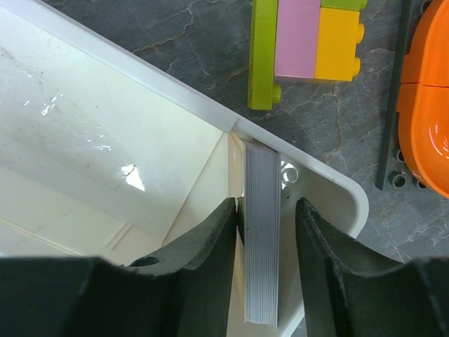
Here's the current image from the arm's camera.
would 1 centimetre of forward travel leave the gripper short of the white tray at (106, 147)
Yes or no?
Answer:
yes
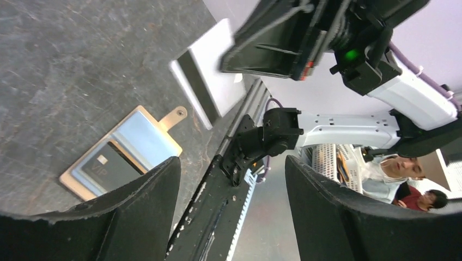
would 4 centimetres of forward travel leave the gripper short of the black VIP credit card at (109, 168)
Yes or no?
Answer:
yes
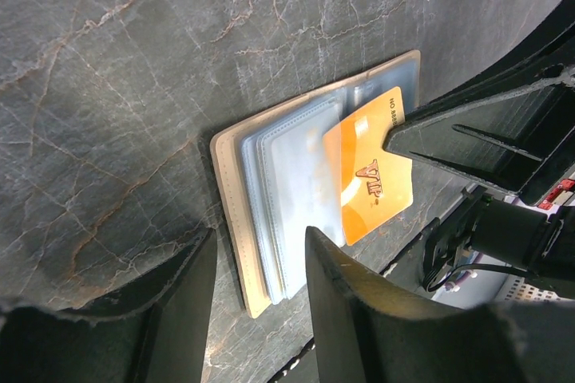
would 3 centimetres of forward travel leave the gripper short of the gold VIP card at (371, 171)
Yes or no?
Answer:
yes
